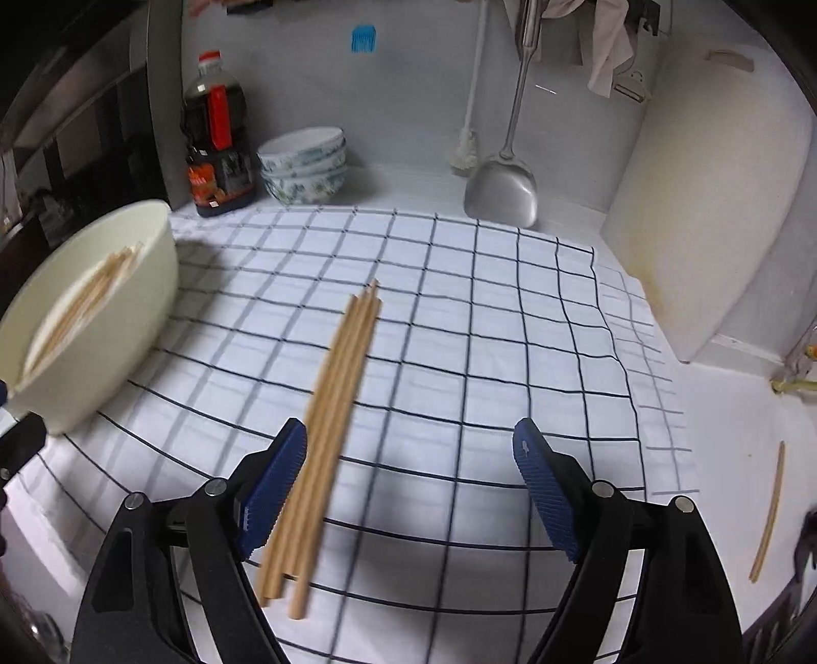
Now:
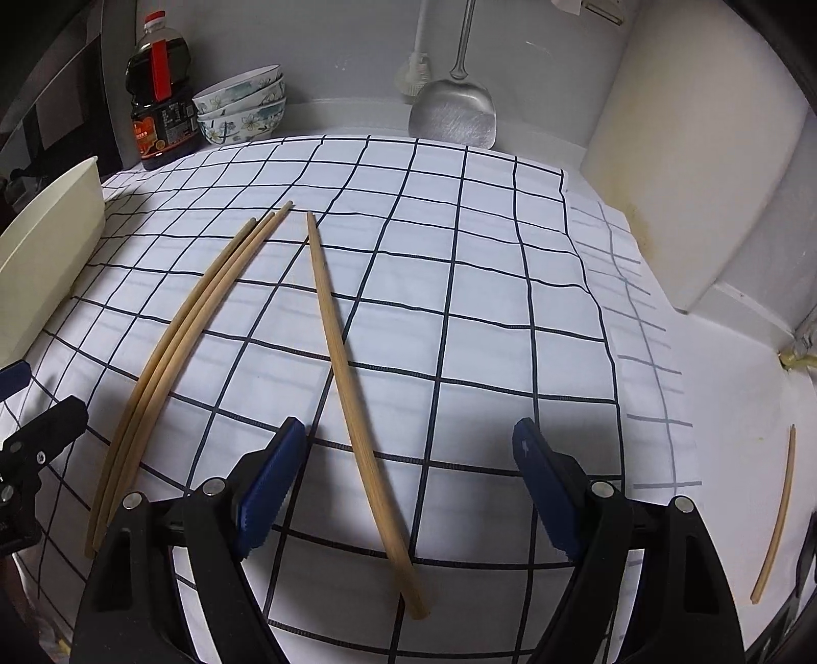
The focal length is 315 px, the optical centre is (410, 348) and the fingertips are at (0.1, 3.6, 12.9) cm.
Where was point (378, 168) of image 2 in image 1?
[449, 249]
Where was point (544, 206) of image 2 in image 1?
[580, 283]
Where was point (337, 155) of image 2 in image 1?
[411, 232]
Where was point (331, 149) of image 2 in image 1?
[405, 225]
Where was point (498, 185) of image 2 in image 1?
[546, 266]
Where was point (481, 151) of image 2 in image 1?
[530, 234]
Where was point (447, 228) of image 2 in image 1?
[513, 311]
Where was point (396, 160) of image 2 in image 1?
[463, 241]
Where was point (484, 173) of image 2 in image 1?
[534, 255]
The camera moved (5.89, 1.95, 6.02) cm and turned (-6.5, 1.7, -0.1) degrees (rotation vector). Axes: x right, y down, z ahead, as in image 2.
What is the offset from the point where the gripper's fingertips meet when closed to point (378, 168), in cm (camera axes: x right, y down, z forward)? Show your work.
In image 1: (449, 249)
Lens distortion: too large to triangulate
Depth ≈ 24.4 cm
Right of the camera ≈ -2.8 cm
Down from the camera ≈ -15.9 cm
From the fingertips = (right, down, depth) − fingertips = (-2.8, -15.9, 24.4) − (0.1, 3.6, 12.9) = (-2.9, -19.5, 11.5) cm
If I closed now, would that point be between the fingertips? no
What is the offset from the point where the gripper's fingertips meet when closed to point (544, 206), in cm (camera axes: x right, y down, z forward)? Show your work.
In image 1: (580, 283)
Lens distortion: too large to triangulate
Depth ≈ 23.6 cm
Right of the camera ≈ 11.6 cm
Down from the camera ≈ -12.4 cm
From the fingertips = (right, down, depth) − fingertips = (11.6, -12.4, 23.6) − (0.1, 3.6, 12.9) = (11.5, -16.0, 10.7) cm
If I closed now, would that point be between the fingertips? no
